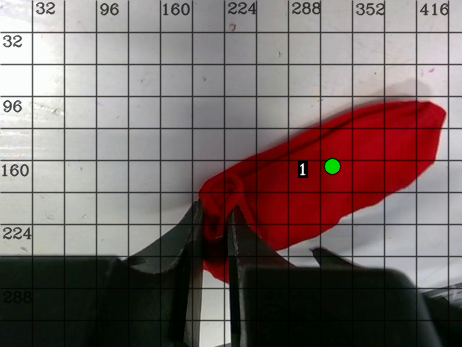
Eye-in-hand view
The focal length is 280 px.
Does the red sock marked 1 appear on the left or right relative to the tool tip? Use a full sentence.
To line up with the red sock marked 1, the gripper must shift right.
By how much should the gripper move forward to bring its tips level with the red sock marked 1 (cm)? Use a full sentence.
Ignoring sideways offset, the red sock marked 1 is ahead of the fingertips along the gripper's pointing direction by 3.0 centimeters.
